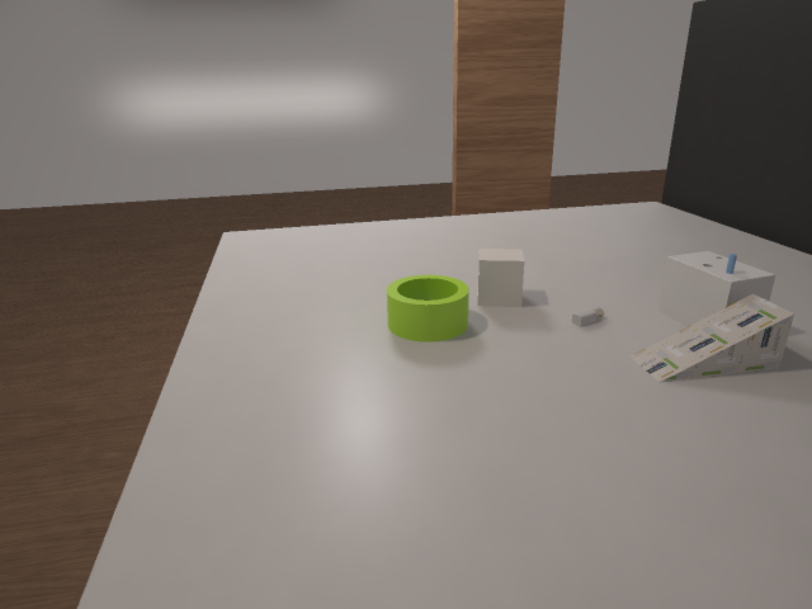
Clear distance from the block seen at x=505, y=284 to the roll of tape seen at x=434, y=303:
3.8cm
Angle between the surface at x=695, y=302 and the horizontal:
90 deg
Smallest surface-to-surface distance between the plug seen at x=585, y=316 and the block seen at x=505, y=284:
7.5cm
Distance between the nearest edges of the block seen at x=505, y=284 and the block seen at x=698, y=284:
17.6cm
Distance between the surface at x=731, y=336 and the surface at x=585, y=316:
16.2cm
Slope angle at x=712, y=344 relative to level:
24 deg
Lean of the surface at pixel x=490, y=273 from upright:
0 deg
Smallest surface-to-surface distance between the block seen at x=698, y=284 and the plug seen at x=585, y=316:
8.1cm
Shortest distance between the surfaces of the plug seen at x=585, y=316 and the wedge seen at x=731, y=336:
8.4cm
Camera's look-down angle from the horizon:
23 deg
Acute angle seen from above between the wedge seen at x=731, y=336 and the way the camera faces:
81 deg
